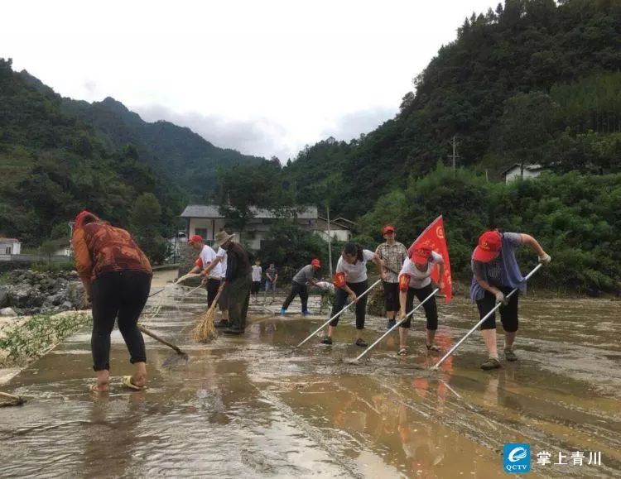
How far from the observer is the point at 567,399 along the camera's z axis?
3760 mm

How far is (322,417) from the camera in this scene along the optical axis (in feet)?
10.5

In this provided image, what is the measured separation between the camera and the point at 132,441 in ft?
8.95

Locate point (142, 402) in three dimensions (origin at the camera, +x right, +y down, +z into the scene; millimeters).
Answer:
(-1244, 1204, 3541)

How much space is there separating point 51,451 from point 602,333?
854 centimetres

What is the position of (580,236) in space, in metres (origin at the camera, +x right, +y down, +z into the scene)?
(15.03, -0.18, 26.67)

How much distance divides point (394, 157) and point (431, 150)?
8572mm

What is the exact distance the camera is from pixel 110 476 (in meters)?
2.29

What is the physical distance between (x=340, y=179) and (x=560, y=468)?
7185 cm

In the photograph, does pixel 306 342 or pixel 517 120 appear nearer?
pixel 306 342

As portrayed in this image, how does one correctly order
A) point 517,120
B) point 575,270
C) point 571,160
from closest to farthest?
point 575,270
point 571,160
point 517,120

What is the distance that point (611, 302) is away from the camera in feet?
63.6

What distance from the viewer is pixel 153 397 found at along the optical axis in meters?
3.69

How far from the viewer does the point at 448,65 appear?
73375 mm

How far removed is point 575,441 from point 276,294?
72.3 ft

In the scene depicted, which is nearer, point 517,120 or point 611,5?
point 517,120

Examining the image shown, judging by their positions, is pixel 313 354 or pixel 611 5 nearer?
pixel 313 354

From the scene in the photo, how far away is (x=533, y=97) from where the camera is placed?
49.4 metres

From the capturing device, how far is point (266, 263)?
31.4 meters

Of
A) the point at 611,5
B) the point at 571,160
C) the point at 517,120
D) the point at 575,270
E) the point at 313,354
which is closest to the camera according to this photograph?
the point at 313,354

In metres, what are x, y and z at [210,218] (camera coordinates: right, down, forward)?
(-9.84, -2.04, 47.28)

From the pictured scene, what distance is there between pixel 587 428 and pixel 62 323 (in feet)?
24.5

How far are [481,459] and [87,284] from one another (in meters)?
3.11
